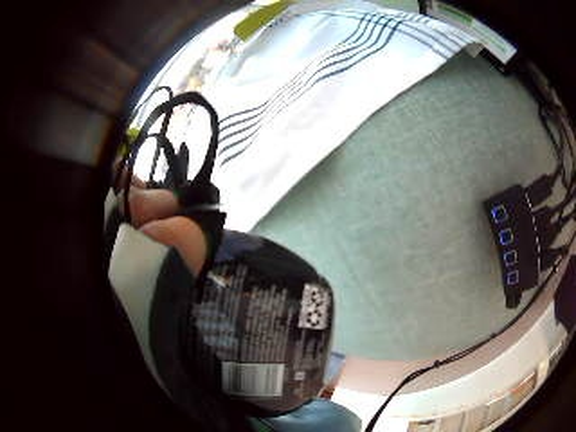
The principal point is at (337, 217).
depth from camera for the surface at (353, 321)
a: 17.2 cm b: 10.0 cm c: 5.8 cm
Answer: a
I'm trying to tell which is farther from the camera, the surface at (427, 225) or the surface at (351, 225).
a: the surface at (351, 225) b: the surface at (427, 225)
Answer: a
Can you tell me whether the surface at (296, 247) or the surface at (418, 105) is closer to the camera?
a: the surface at (418, 105) b: the surface at (296, 247)
Answer: a
Can you measure the surface at (353, 321) to the surface at (427, 225)?
a: 24.7 cm b: 16.0 cm
Answer: b
camera to the surface at (360, 279) distance pls
a: 14.9 cm b: 8.5 cm c: 26.2 cm d: 4.8 cm
Answer: a
